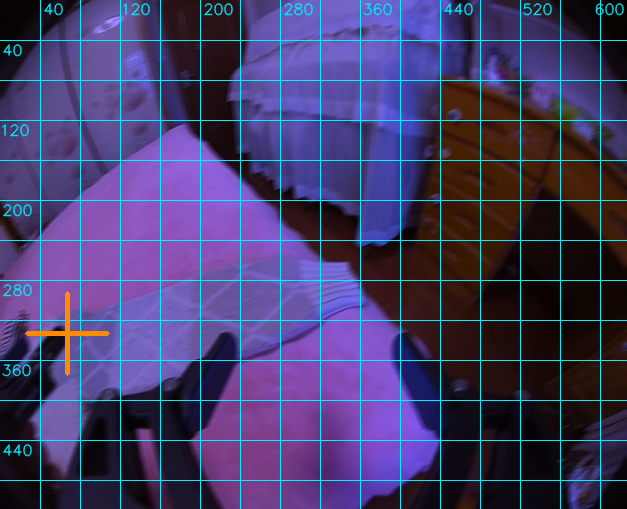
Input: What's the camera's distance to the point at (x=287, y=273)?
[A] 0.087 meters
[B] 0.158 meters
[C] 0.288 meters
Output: C
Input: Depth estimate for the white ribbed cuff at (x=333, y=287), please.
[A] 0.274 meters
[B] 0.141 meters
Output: A
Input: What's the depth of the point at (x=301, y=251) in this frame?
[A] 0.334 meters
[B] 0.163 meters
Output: A
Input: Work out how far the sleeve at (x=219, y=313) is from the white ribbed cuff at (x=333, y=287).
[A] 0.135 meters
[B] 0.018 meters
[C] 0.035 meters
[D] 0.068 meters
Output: A
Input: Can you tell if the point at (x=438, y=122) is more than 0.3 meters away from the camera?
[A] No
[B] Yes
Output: B
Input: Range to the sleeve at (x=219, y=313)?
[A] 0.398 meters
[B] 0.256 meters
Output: B
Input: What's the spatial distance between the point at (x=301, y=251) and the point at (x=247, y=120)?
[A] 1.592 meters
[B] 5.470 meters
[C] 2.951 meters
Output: A
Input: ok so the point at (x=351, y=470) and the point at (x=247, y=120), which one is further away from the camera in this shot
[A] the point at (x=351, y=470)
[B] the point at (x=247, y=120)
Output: B
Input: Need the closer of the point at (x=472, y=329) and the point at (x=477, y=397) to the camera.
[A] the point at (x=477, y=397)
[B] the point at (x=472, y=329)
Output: A
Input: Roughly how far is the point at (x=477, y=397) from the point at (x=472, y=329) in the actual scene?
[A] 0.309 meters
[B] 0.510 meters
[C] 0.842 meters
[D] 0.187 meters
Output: C
